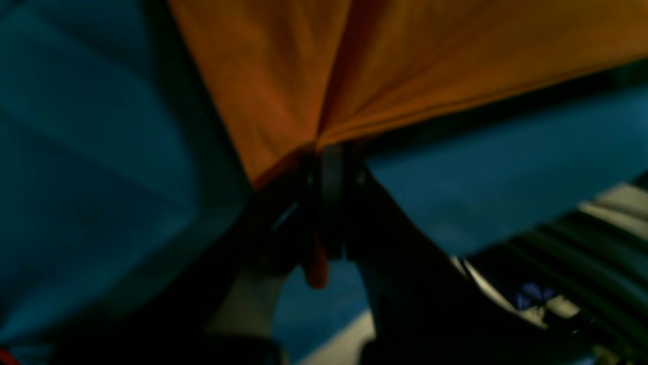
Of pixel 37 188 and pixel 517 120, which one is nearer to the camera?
pixel 37 188

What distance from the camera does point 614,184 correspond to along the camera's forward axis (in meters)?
0.155

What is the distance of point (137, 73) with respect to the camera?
97 millimetres

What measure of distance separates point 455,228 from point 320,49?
0.365 ft

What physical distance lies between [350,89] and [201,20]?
57 millimetres

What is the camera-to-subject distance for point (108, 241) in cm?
11.4

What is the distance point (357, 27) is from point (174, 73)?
68 mm

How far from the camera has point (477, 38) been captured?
0.115m

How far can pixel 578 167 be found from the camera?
0.483ft

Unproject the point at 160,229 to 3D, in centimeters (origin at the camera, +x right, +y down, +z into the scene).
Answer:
(-7.2, 1.9, 11.6)

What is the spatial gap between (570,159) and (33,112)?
0.237 metres

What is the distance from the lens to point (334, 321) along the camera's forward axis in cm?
15.0

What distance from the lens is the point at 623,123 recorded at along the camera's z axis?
0.143 m

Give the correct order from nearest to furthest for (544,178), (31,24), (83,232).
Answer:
(31,24), (83,232), (544,178)

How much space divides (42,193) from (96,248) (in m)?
0.028

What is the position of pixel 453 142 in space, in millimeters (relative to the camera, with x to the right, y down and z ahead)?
(59, -21, 132)

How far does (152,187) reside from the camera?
11.0 centimetres

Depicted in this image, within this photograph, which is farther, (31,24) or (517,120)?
(517,120)

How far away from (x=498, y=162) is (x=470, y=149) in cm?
1.9

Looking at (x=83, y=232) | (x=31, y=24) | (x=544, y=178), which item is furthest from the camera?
(x=544, y=178)

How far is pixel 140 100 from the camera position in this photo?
99 millimetres

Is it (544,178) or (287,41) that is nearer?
(287,41)

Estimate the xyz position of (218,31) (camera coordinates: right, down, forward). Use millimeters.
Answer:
(-38, -52, 93)
